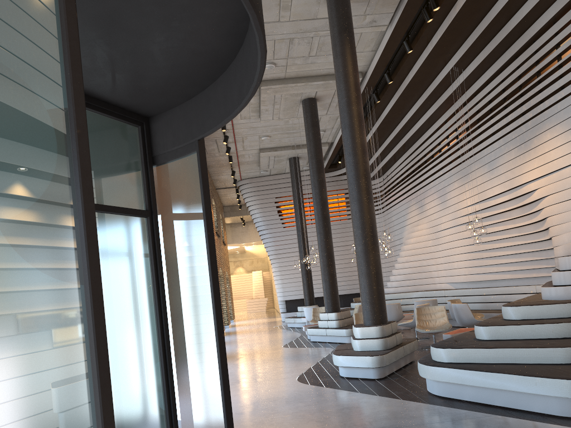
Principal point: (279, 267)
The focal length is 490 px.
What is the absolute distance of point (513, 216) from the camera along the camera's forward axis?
33.1 feet

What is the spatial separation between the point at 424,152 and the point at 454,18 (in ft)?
19.9

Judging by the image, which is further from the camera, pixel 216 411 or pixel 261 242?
pixel 261 242

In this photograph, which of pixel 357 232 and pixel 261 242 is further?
pixel 261 242

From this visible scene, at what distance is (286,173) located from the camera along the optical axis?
20332 millimetres

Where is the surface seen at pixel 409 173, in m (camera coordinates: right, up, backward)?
(4.18, 3.05, -15.91)

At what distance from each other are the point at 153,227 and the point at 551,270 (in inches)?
361

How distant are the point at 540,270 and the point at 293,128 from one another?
794cm

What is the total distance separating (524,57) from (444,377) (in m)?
6.59

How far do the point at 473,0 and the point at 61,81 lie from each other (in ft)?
29.2

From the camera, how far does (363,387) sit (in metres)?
6.56

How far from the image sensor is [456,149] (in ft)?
39.2

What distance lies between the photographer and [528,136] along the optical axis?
8.85 meters

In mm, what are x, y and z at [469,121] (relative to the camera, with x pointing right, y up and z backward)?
(4349, 3330, -11254)

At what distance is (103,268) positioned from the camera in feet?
9.87

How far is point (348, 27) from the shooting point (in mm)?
7684

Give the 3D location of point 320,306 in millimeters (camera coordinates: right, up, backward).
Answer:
(1751, -1687, -21220)

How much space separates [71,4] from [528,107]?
9468 mm

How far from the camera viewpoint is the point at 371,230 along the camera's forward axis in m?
7.54

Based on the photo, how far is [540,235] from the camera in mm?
9619

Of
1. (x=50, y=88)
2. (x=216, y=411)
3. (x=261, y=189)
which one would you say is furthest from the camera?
(x=261, y=189)

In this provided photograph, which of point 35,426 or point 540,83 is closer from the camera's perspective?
point 35,426

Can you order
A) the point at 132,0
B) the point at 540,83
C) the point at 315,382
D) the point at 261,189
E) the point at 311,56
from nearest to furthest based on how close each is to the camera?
the point at 132,0
the point at 315,382
the point at 540,83
the point at 311,56
the point at 261,189
